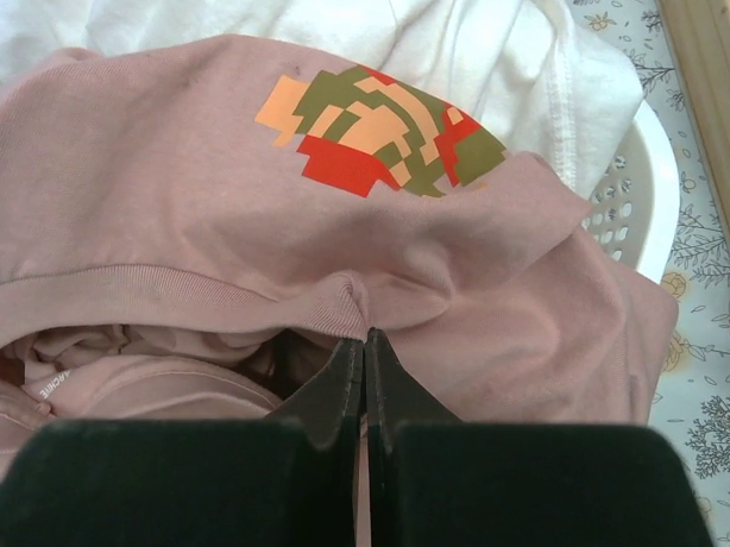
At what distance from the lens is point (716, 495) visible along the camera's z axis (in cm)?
27.2

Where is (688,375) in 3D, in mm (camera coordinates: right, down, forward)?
(197, 62, 277)

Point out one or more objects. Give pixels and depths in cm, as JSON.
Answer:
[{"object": "t-shirt", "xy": [169, 205], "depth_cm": 17.1}]

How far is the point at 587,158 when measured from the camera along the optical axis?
21.5cm

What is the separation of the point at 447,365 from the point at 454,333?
0.036 ft

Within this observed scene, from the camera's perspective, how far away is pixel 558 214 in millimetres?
146

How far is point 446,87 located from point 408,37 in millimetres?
27

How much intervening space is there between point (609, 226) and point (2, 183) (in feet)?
0.857

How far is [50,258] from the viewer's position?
0.581ft

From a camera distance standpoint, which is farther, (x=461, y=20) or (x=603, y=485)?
(x=461, y=20)

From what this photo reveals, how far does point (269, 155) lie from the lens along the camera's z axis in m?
0.163

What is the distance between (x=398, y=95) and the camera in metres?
0.174

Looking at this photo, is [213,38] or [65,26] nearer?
[213,38]

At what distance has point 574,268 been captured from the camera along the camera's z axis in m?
0.155

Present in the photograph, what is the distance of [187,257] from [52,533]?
0.150m

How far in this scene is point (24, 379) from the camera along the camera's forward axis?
211 millimetres

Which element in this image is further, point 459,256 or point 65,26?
point 65,26

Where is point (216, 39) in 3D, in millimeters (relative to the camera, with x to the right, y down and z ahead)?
(-55, -87, 174)
